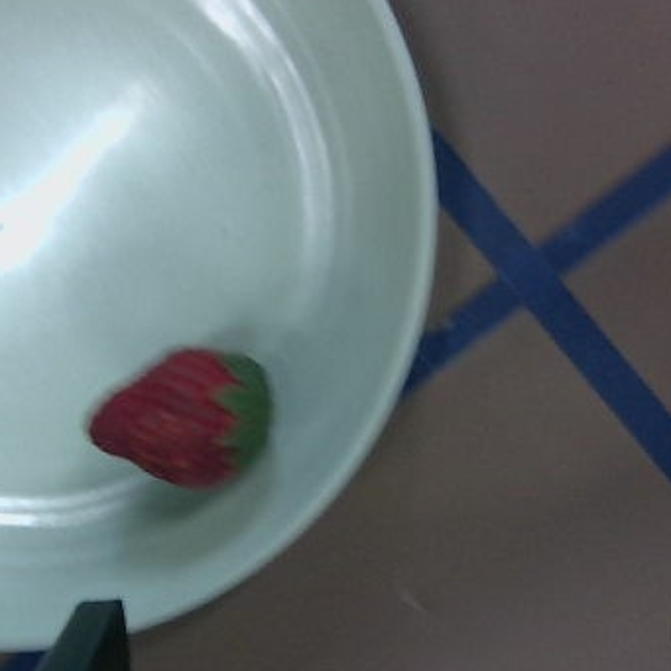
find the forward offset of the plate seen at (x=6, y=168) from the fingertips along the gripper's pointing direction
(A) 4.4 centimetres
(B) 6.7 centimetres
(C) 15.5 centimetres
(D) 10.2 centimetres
(B) 6.7 centimetres

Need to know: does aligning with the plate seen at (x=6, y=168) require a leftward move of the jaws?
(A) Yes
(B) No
(A) Yes

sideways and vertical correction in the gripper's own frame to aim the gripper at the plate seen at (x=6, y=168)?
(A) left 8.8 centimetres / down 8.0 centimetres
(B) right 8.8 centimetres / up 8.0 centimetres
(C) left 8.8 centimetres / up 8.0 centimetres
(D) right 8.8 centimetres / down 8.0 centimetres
(C) left 8.8 centimetres / up 8.0 centimetres

